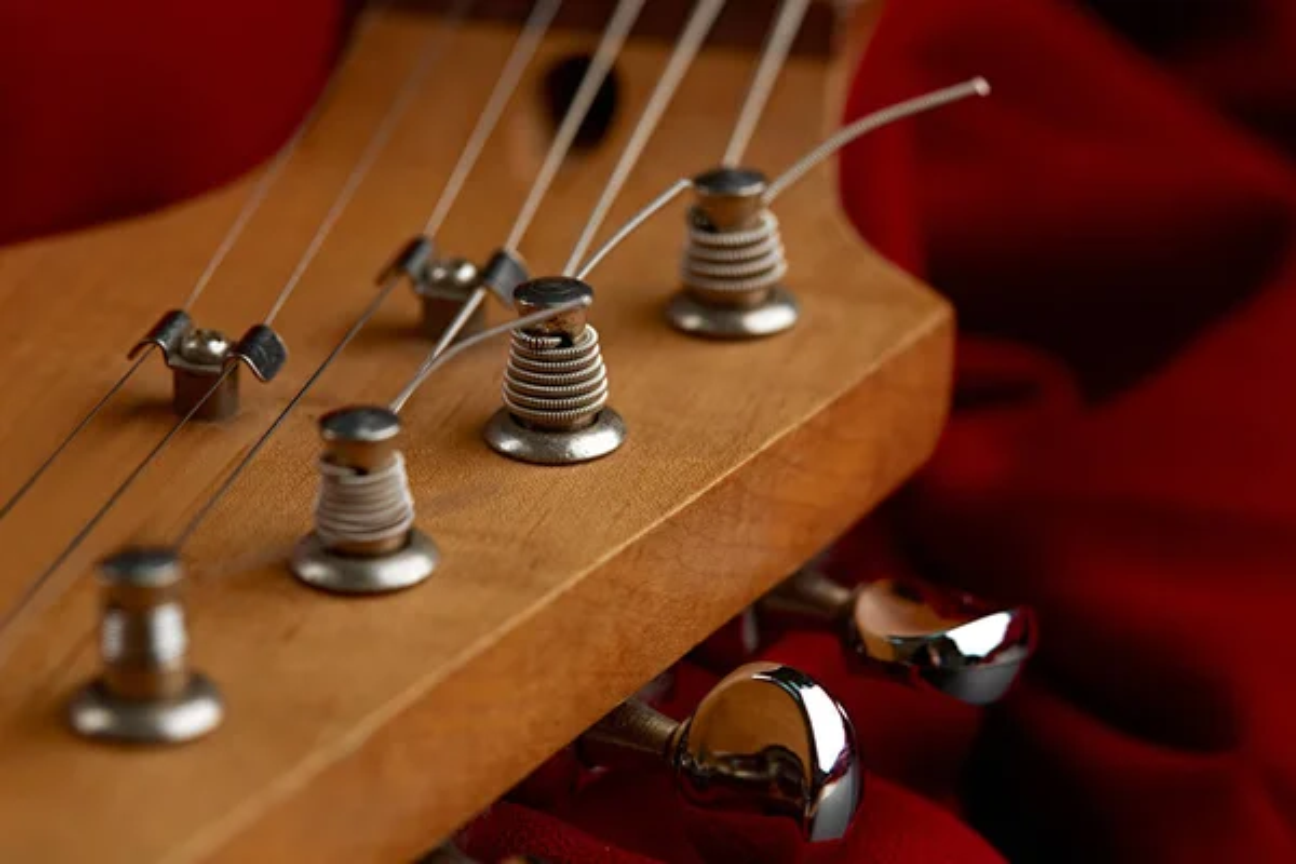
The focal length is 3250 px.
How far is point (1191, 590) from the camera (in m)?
0.324
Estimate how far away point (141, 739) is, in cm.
22.6
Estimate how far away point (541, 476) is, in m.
0.266
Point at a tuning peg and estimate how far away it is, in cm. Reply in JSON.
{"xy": [748, 761], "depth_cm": 25.7}
